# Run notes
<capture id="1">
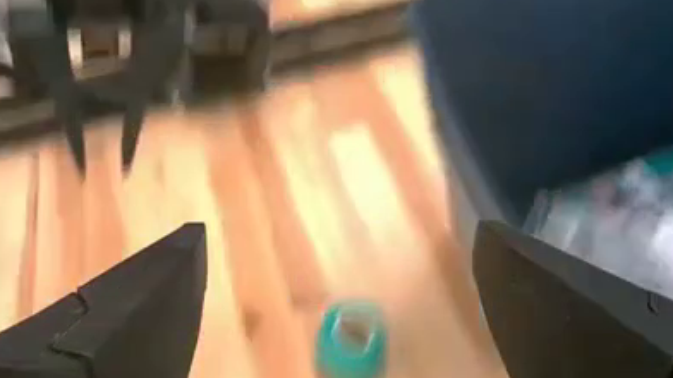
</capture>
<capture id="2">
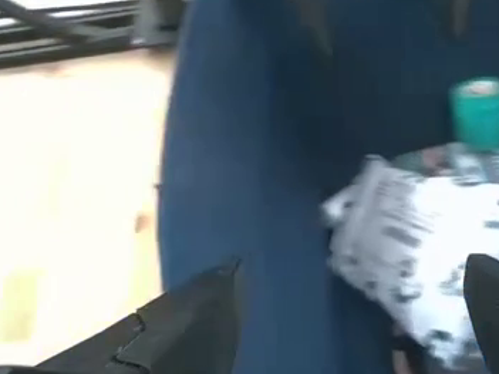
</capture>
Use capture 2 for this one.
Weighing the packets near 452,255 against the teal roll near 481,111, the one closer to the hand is the packets.
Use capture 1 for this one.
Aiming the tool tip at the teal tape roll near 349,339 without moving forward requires 1.3 in to the right and 8.6 in down.
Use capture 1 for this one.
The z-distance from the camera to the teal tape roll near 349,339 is 16.1 in.
